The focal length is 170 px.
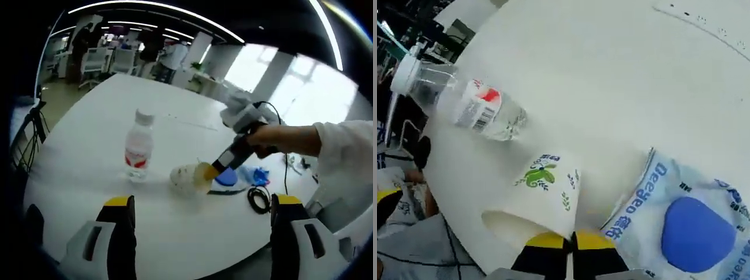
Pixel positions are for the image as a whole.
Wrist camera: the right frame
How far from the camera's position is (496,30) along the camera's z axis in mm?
337

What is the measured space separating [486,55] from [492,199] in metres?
0.307

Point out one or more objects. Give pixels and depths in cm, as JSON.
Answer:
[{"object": "white table", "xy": [624, 67], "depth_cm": 18.9}, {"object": "white paper cup", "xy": [538, 194], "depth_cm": 9.7}]

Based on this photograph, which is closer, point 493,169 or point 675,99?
point 675,99

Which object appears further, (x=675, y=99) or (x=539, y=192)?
(x=675, y=99)

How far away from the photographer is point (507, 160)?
22.4 cm

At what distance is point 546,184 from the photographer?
10.6 centimetres

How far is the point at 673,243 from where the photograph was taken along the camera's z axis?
0.116 metres

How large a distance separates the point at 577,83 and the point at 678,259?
24.3 cm

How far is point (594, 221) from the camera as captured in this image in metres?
0.164

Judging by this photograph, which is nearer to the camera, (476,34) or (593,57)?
(593,57)

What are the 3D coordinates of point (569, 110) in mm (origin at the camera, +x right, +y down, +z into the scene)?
(7, -36, 204)

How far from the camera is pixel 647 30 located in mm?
189

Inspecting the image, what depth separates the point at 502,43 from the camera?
0.304 m

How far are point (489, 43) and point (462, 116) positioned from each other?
302 millimetres

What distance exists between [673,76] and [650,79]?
34mm

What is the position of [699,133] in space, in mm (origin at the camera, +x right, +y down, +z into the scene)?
(151, -12, 140)

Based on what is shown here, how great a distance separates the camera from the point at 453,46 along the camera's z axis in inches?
16.26
